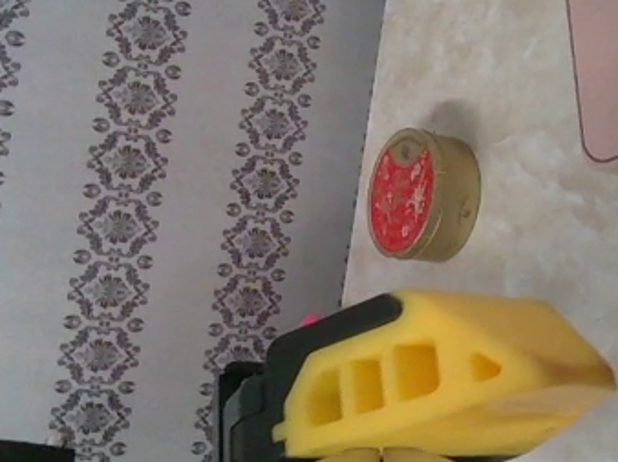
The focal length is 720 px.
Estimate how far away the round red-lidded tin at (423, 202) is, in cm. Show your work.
Real size ≈ 8.9 cm
Opposite edges: (418, 258), (430, 134)
Size in the image = √((430 - 418)² + (258 - 134)²) = 125 px
Distance from the camera = focal length · real size / size in the image = 720 · 8.9 / 125 = 51.3 cm
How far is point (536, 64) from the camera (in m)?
0.478
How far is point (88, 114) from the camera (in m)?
0.638
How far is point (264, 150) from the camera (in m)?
0.716
